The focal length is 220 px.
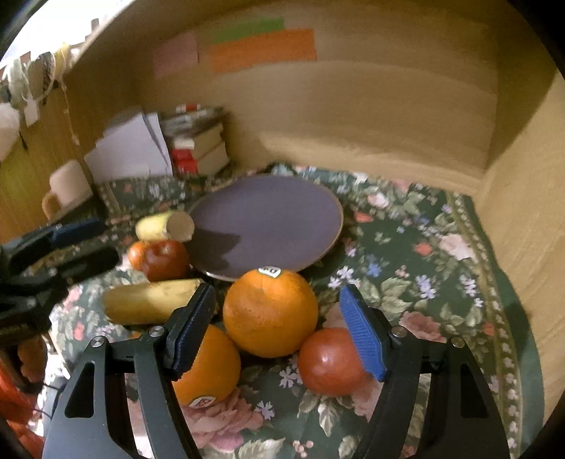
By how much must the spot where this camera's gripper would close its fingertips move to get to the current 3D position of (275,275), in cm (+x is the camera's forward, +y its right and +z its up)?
(1.6, -0.1, 0.9)

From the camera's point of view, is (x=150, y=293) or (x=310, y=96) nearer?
(x=150, y=293)

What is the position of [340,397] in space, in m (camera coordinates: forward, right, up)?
(0.113, 0.043, -0.111)

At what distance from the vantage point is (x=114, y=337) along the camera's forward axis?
15.3 cm

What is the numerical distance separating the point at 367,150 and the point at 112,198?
19.58 inches

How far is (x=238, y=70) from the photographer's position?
0.314 m

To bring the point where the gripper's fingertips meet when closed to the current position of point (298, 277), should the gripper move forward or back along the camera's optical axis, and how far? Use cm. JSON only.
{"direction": "forward", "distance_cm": 2.1}

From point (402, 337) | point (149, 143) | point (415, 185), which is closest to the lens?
point (402, 337)

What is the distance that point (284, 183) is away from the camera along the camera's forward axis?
1.035 ft

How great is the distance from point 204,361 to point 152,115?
1.313ft

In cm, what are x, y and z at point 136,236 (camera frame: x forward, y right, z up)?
(28.2, -21.2, -0.3)

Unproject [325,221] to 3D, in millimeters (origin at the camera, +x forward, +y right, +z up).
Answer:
(246, 57, 15)

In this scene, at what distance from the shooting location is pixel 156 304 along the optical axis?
15.4 centimetres

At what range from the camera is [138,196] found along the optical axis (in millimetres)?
356

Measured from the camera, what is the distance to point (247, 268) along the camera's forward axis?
21.2 cm

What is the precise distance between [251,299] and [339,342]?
0.061 m

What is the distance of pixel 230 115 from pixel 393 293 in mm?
415

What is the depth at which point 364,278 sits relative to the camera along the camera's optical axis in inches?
7.79

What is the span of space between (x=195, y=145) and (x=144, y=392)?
0.385 meters

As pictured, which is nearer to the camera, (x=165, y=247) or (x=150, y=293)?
(x=150, y=293)

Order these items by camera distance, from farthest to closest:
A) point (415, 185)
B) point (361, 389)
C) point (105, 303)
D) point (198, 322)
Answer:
point (415, 185)
point (105, 303)
point (361, 389)
point (198, 322)

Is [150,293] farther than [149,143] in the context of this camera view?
No

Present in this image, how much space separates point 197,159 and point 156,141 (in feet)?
0.305

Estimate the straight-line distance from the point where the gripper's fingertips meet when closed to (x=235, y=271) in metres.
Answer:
0.086

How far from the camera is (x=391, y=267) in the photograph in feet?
0.663

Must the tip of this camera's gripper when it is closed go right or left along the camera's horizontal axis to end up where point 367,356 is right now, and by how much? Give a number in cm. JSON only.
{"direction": "right", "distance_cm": 3.5}

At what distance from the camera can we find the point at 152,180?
13.76 inches
